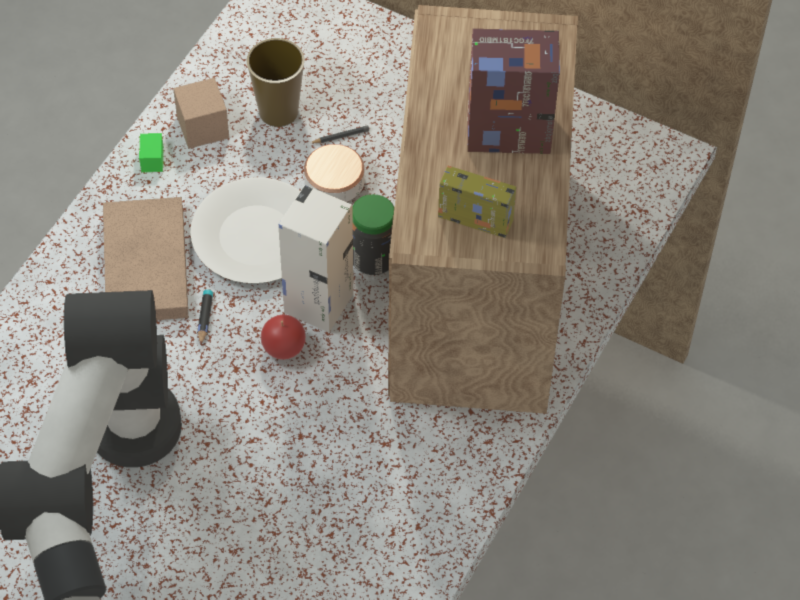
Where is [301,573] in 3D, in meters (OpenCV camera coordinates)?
(-0.123, 0.342, 2.606)

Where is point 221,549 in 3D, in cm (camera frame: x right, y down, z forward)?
(-22.5, 31.4, 262.3)

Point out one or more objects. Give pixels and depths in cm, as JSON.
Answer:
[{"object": "cup", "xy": [276, 79], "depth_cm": 299.5}, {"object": "plate", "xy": [243, 228], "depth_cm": 289.1}]

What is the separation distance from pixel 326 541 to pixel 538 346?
36.4cm

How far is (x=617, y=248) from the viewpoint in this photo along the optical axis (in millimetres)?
2884

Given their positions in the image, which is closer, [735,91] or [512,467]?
[512,467]

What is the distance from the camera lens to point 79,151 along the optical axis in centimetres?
381.1

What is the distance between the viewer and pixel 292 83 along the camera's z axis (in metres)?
2.91

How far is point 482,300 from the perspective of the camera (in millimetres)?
2526

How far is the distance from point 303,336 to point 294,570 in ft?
1.06

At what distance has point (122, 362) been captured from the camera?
2426 mm

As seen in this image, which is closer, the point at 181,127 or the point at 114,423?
the point at 114,423

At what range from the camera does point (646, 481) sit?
11.308 feet

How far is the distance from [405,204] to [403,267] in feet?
0.29

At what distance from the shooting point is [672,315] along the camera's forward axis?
11.409ft

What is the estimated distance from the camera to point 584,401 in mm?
3530

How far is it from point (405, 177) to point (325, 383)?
35.2 cm

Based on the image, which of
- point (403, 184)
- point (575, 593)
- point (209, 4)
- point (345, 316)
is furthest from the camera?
point (209, 4)
